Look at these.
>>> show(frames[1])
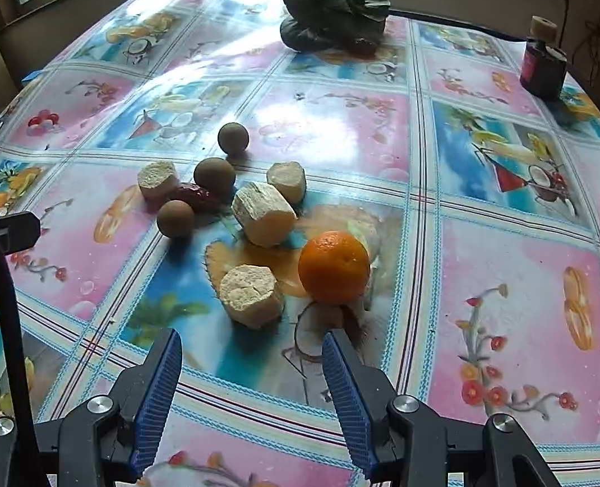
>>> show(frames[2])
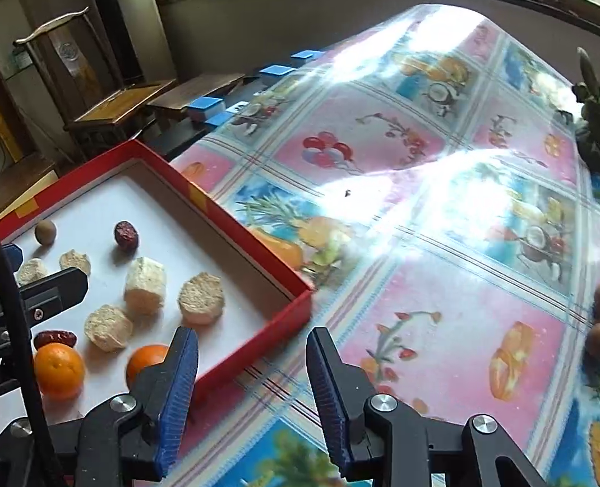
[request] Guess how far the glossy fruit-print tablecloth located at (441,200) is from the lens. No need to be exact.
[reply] approximately 267 mm
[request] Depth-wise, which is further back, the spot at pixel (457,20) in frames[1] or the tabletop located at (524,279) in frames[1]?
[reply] the spot at pixel (457,20) in frames[1]
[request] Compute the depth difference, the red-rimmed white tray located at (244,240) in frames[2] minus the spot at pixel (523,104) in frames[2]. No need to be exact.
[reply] approximately -125 mm
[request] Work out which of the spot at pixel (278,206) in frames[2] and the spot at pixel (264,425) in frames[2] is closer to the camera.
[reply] the spot at pixel (264,425) in frames[2]
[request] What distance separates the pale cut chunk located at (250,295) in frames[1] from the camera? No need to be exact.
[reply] approximately 152 mm
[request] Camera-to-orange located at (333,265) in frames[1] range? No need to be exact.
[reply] approximately 151 mm
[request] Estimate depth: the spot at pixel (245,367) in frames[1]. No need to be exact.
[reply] approximately 148 mm
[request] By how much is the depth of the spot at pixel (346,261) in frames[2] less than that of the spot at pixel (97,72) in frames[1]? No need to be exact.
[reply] 102 mm
